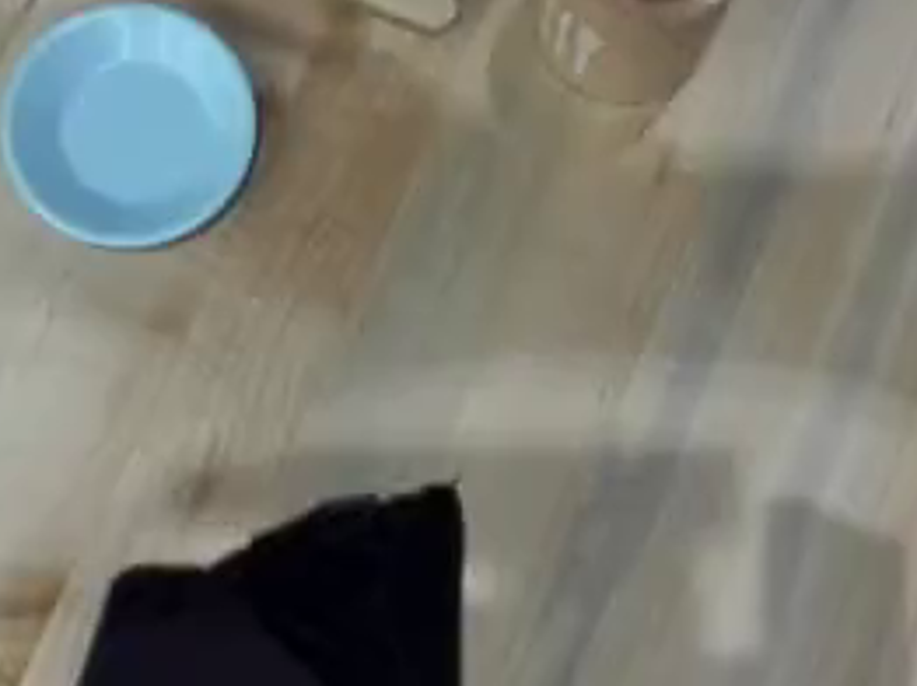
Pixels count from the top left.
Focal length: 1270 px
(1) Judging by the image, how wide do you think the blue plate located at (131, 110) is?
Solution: around 7.7 centimetres
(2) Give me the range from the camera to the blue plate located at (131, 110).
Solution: around 40.6 centimetres
